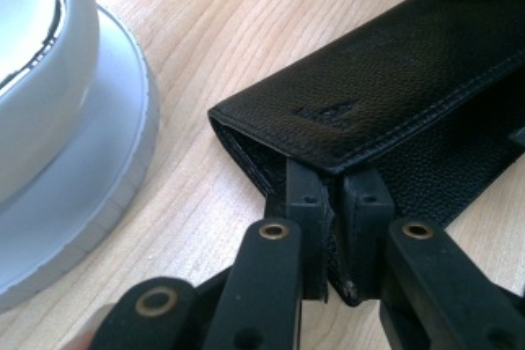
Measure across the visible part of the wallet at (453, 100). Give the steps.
Real size ≈ 9.2 cm
Opposite edges: (400, 4), (496, 176)
Size in pixels = √((496 - 400)² + (176 - 4)²) = 197 px
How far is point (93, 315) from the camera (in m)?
0.129
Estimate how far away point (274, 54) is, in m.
0.188
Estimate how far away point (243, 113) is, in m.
0.129
